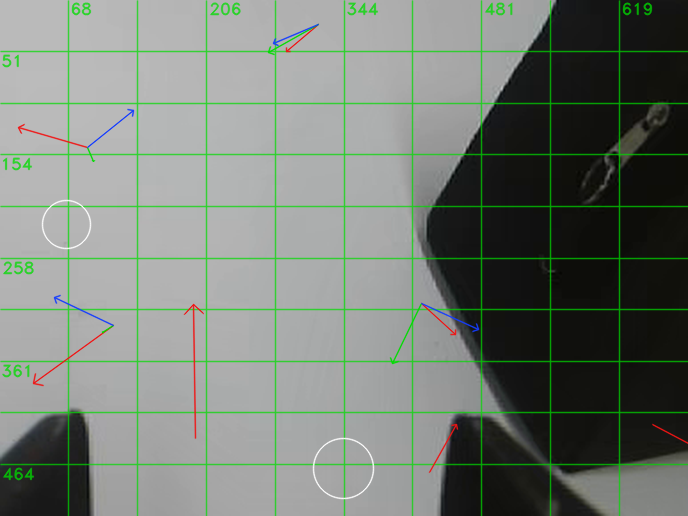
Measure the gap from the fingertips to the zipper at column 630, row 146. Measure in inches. That's about 10.5 inches.
